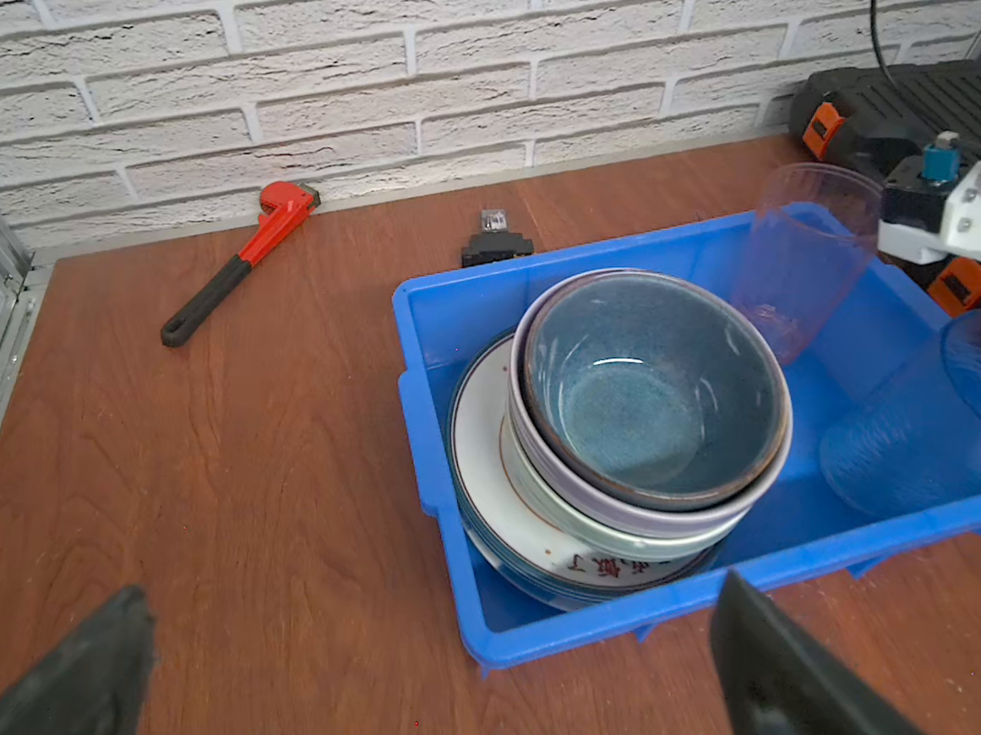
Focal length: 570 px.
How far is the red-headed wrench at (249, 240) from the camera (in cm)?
58.7
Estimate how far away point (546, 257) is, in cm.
44.8
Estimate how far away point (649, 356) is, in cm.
38.3
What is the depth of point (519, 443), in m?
0.34
